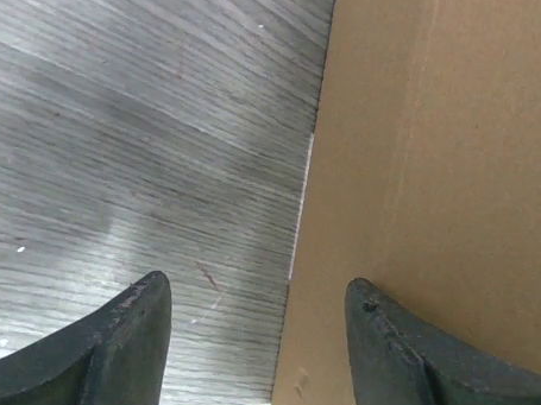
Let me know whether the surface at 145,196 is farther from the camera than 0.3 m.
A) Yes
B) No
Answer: B)
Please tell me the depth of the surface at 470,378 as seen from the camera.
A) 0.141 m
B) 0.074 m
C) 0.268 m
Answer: B)
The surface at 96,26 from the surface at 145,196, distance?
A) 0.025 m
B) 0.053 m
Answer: B)
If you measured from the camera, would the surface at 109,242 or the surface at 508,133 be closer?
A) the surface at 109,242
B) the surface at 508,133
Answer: B)
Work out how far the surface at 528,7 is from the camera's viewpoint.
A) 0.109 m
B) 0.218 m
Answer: A)
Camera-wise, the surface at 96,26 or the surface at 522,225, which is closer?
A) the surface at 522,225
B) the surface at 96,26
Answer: A)
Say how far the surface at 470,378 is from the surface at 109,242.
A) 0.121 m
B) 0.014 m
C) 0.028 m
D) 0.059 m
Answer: A)
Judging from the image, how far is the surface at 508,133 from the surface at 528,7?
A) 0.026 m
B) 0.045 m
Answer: A)
